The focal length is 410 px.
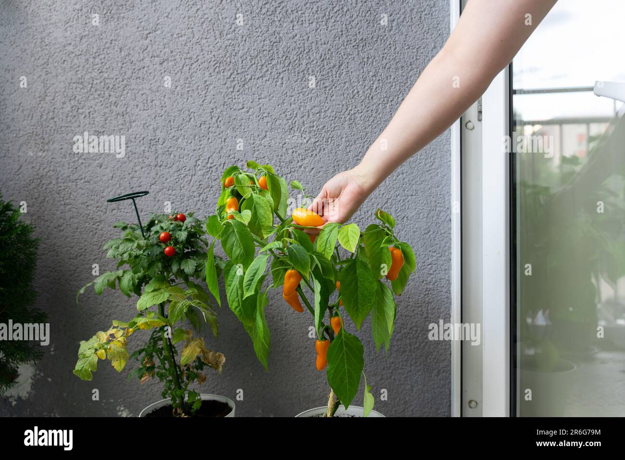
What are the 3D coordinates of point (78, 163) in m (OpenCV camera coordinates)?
(-0.68, -0.19, 1.19)

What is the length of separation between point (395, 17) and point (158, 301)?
979mm

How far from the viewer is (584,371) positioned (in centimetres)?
78

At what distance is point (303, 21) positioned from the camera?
1.15m

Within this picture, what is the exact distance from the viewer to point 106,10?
1.17 meters

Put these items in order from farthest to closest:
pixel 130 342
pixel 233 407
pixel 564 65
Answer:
pixel 130 342 → pixel 233 407 → pixel 564 65

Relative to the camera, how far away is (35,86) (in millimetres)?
1187

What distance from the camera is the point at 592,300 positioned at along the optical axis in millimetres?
742

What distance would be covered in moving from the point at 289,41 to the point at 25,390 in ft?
4.17

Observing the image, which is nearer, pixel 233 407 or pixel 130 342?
pixel 233 407

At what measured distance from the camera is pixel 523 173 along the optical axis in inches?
37.5

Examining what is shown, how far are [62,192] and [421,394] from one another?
1197 mm

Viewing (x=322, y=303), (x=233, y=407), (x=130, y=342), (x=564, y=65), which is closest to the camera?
(x=322, y=303)

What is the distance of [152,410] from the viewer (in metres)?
1.00

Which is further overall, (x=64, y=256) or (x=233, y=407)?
(x=64, y=256)

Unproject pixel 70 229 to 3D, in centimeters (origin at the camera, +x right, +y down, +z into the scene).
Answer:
(-71, 0, 119)

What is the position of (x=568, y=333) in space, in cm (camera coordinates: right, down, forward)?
(51, 21, 81)

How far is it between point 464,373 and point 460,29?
2.96 feet

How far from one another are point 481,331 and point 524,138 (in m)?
0.50

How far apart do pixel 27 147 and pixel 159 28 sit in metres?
0.52

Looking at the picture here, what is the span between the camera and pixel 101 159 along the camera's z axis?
1.18m

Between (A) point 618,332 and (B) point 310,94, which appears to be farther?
(B) point 310,94

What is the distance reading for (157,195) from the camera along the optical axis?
3.86ft
